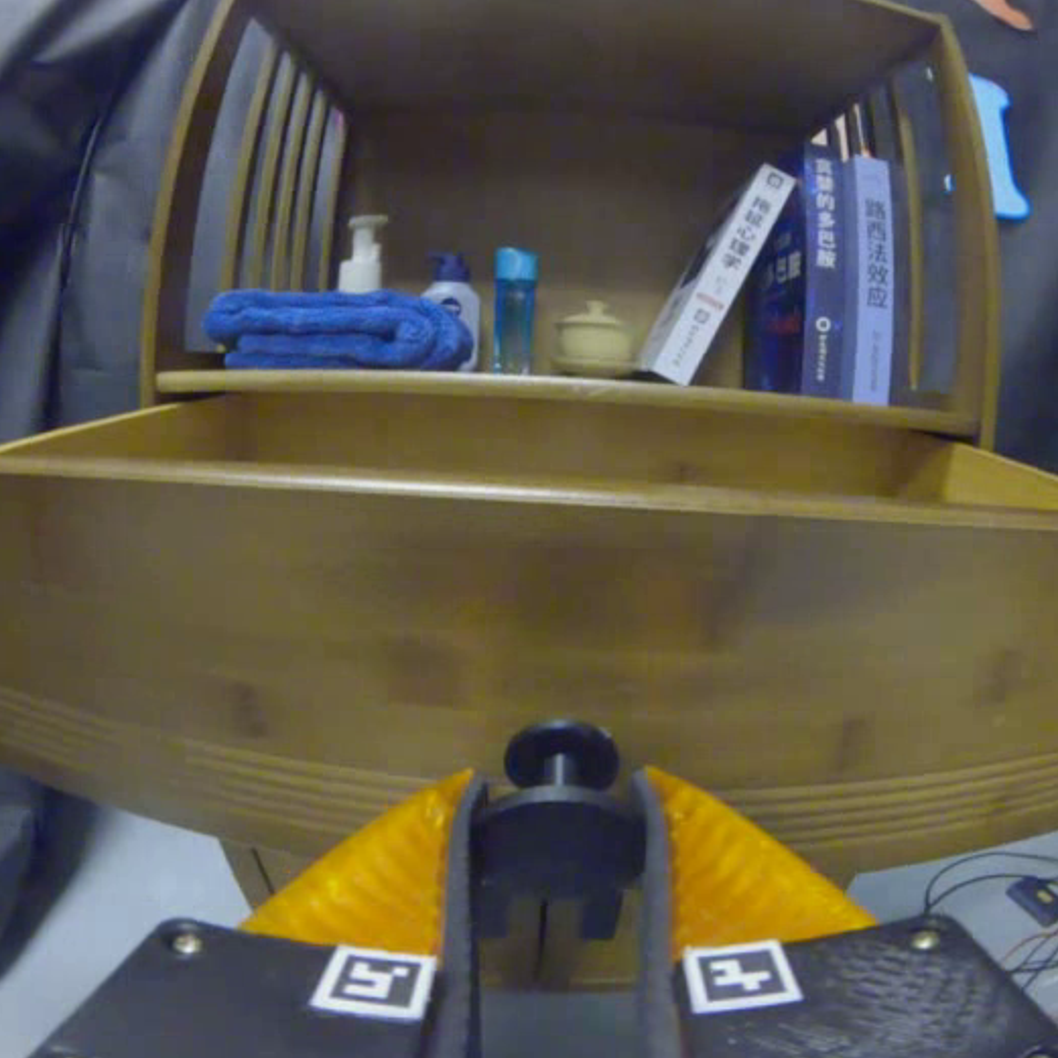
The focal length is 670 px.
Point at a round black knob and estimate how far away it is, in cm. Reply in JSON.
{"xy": [563, 750], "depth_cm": 14.5}
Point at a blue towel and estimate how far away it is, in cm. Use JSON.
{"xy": [283, 329], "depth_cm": 39.4}
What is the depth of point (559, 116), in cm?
63.6
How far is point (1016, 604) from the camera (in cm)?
14.2
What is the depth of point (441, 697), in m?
0.148
